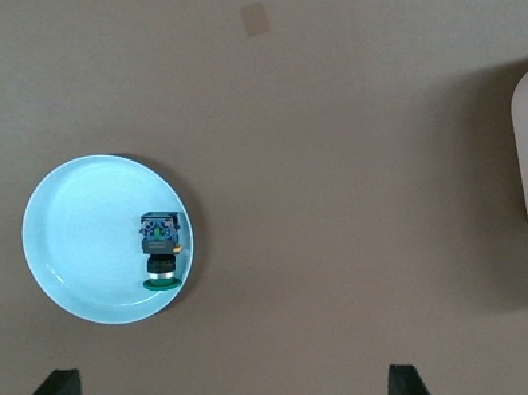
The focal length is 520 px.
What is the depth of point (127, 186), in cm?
54.9
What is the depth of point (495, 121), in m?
0.52
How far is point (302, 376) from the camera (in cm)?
57.6
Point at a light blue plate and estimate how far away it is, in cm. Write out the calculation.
Pixel: (86, 260)
Endpoints: (108, 155), (108, 323)
Apparent span = 323 - 155 = 168 px
Real span ≈ 18.2 cm
Depth = focal length · real span / apparent span = 520 · 18.2 / 168 = 56.3 cm
